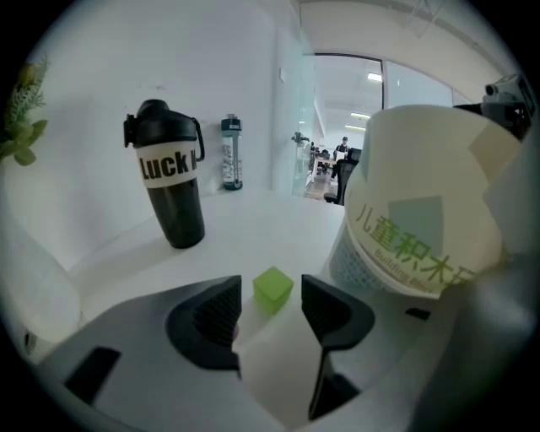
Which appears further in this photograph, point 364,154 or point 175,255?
point 175,255

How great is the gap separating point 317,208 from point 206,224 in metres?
0.29

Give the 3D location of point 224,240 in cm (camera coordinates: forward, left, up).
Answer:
(20.9, 8.1, -4.6)

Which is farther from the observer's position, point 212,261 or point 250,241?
point 250,241

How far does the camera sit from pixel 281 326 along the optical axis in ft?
0.33

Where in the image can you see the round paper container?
(422,219)

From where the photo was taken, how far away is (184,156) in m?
0.13

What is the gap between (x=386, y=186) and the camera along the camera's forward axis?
0.215ft

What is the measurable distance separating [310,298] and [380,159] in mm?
110

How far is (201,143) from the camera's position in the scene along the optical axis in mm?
156

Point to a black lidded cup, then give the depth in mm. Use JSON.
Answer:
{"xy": [169, 182], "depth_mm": 128}

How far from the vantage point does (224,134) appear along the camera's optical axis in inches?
14.10

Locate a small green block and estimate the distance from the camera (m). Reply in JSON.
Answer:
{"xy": [272, 287], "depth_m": 0.109}

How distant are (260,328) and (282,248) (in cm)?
12.1

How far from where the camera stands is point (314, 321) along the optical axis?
7.0 centimetres

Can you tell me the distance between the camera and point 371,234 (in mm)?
77

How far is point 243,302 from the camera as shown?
0.397 ft

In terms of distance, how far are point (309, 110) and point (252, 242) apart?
1.71m

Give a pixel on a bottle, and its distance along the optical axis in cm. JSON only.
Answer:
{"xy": [232, 152], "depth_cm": 38.9}

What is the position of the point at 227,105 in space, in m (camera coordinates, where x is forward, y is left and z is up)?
(0.357, 0.155, 0.391)

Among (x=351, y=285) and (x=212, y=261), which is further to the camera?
(x=212, y=261)
